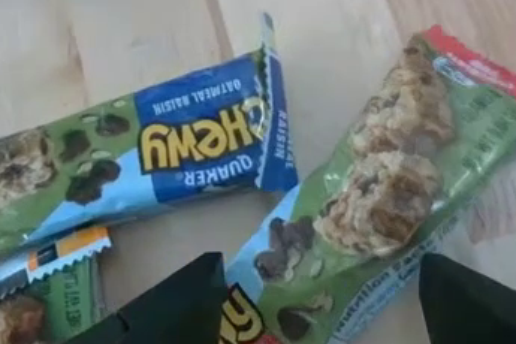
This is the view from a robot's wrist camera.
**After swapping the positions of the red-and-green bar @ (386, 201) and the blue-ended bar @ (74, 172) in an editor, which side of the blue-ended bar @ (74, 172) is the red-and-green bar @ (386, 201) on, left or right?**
left

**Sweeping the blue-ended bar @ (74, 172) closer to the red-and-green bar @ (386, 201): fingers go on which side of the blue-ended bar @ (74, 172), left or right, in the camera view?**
left

